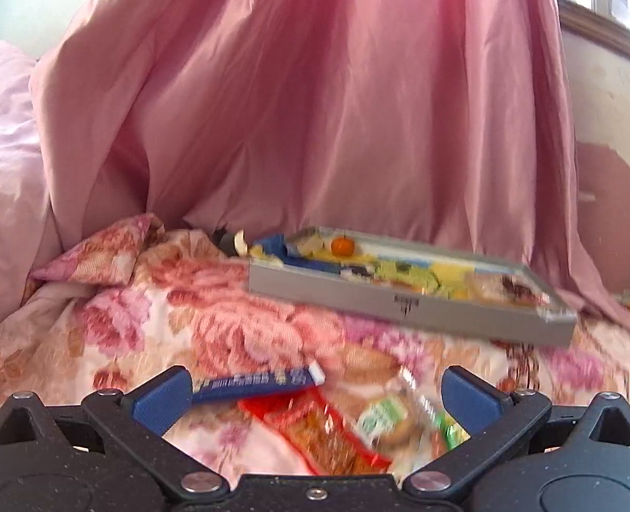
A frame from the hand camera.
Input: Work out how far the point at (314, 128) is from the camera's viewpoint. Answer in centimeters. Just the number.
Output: 60.0
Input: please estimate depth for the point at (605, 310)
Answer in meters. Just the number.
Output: 0.496
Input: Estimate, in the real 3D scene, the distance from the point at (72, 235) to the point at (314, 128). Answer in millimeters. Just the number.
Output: 392
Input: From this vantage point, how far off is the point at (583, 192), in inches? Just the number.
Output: 26.2
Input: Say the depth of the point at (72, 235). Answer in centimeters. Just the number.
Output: 38.5
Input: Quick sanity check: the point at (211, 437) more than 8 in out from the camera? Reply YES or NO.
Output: YES
